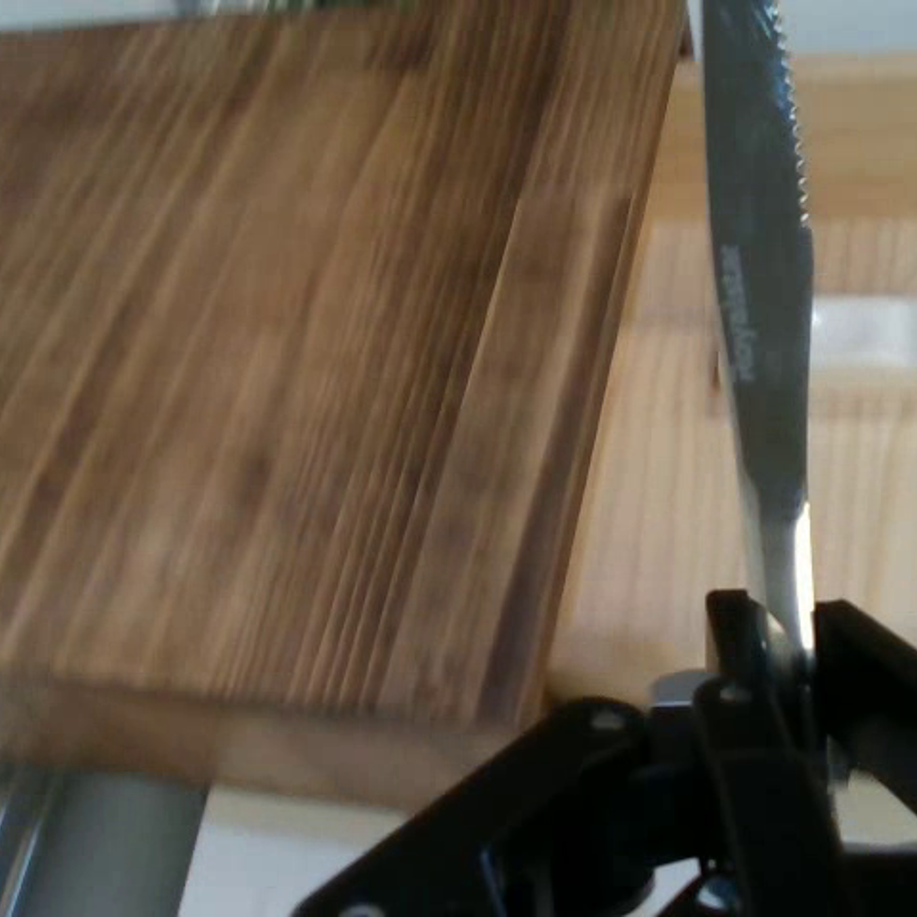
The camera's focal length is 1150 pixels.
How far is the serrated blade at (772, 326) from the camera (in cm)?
15.7
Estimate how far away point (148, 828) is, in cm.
51.8
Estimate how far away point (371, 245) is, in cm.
48.8
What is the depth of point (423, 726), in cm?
37.6
